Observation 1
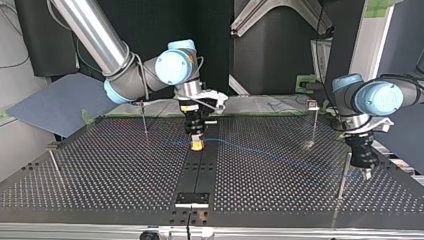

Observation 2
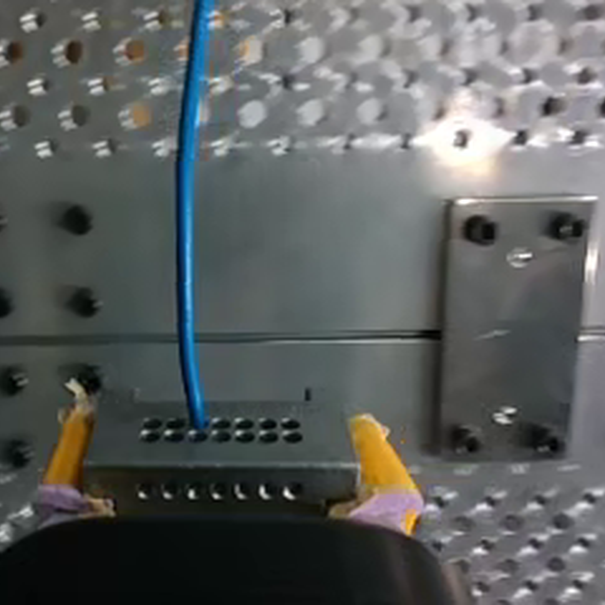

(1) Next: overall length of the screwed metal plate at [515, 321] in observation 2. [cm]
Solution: Approximately 9.8 centimetres.
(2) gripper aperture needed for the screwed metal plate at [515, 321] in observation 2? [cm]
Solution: 5.0 centimetres or so.
